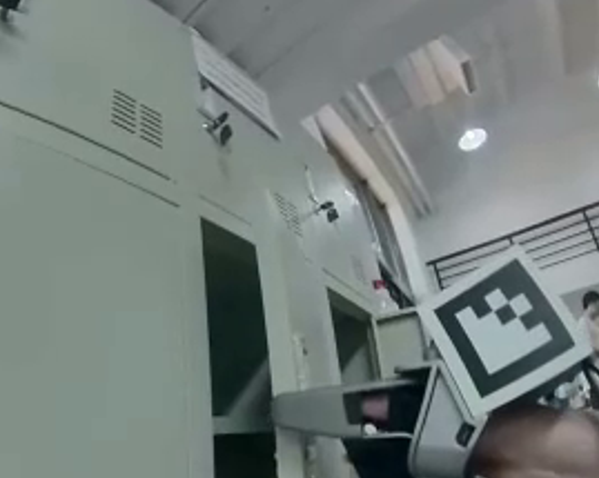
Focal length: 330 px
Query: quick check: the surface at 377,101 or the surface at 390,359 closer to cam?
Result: surface at 390,359
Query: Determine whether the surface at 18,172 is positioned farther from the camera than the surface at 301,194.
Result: no
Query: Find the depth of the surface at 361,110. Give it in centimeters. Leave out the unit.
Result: 514.3
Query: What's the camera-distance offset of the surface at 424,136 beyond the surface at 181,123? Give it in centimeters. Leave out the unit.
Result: 562.1
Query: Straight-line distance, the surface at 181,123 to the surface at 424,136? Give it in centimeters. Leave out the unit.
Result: 624.4
